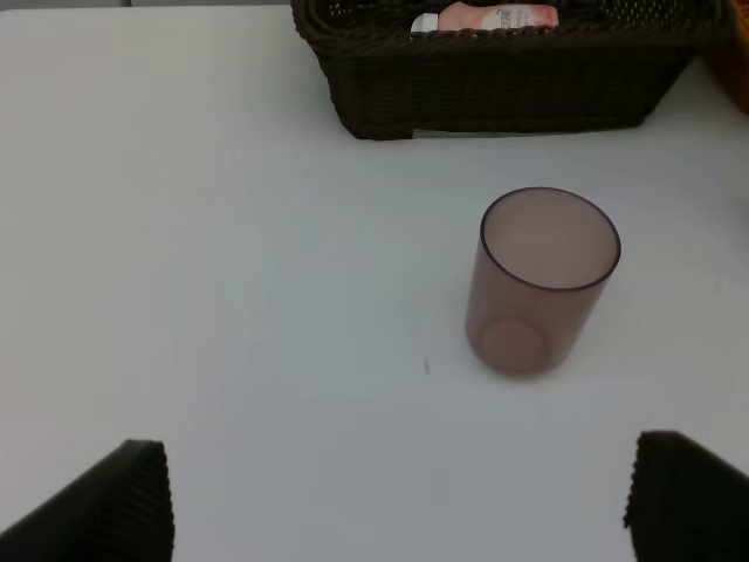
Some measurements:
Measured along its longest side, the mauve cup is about 0.102 m.
